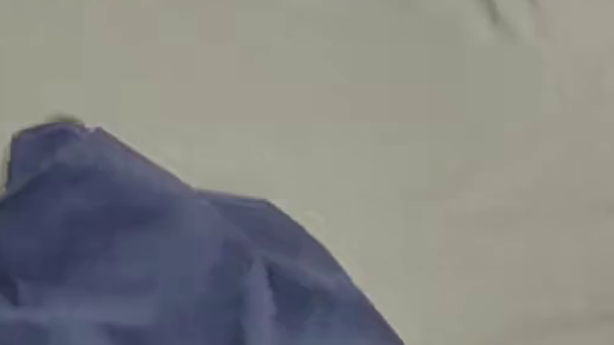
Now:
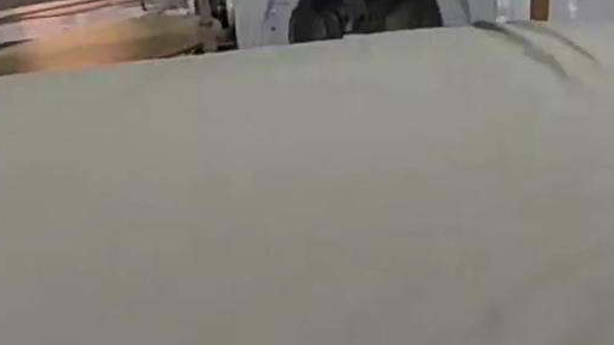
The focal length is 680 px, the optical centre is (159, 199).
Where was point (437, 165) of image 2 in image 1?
[303, 108]
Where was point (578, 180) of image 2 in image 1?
[483, 175]
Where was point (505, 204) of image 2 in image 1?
[376, 191]
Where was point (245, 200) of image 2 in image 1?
[33, 111]
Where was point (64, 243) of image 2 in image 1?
out of view
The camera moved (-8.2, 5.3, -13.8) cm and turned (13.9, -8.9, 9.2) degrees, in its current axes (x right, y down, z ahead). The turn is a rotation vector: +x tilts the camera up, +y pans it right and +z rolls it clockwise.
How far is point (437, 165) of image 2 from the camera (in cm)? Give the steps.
In image 1: (303, 108)
Lens distortion: too large to triangulate
Depth ≈ 55.2 cm
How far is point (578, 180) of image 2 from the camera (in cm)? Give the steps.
In image 1: (483, 175)
Lens distortion: too large to triangulate
Depth ≈ 48.4 cm
